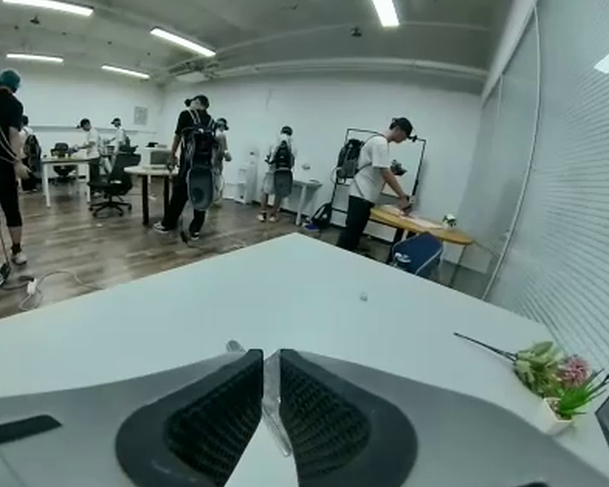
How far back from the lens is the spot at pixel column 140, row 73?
Its depth is about 4.139 m.
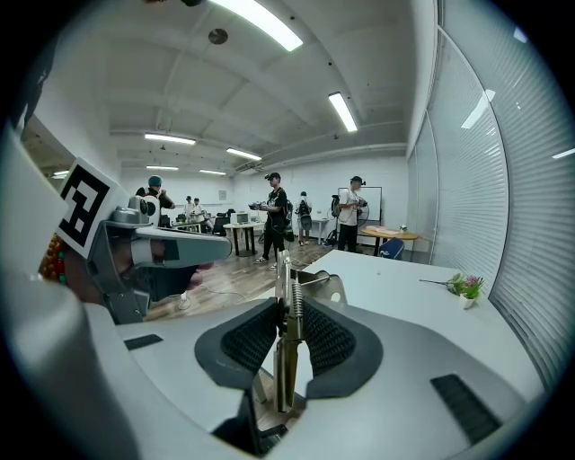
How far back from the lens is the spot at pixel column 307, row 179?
Its depth is about 4.631 m.
